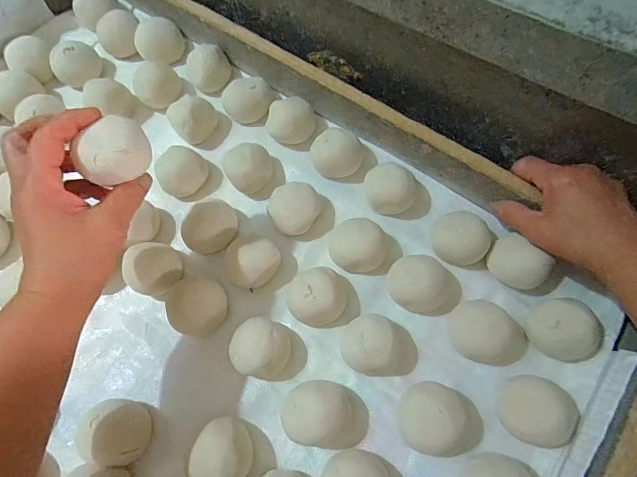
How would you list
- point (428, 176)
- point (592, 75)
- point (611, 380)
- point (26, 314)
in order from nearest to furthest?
point (26, 314) < point (592, 75) < point (611, 380) < point (428, 176)

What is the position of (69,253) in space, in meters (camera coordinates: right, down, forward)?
(-0.161, 0.010, 0.247)

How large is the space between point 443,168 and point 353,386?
0.775ft

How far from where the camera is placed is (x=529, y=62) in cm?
28.5

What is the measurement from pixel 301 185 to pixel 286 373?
0.605 feet

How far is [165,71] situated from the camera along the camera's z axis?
46.3 centimetres

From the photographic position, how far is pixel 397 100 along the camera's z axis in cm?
42.6

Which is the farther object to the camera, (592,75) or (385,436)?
(385,436)

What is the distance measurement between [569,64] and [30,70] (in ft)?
1.893

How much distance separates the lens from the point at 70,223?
0.252m

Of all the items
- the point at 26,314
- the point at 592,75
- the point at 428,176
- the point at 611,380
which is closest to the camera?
the point at 26,314

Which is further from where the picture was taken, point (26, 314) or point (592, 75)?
point (592, 75)

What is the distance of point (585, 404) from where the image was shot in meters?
0.316

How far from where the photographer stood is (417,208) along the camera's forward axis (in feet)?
1.335

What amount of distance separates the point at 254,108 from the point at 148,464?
0.376 m

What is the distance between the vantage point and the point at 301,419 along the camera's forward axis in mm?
315

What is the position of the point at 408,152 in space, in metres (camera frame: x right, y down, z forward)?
(0.097, -0.093, 0.414)

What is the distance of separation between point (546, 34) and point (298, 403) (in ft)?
1.096

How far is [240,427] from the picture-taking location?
1.071ft

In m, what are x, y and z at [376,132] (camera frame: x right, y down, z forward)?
(0.063, -0.116, 0.419)

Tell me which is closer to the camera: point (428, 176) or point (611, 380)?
point (611, 380)

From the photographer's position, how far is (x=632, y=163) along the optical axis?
319 mm

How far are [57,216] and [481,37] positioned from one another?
0.331 m
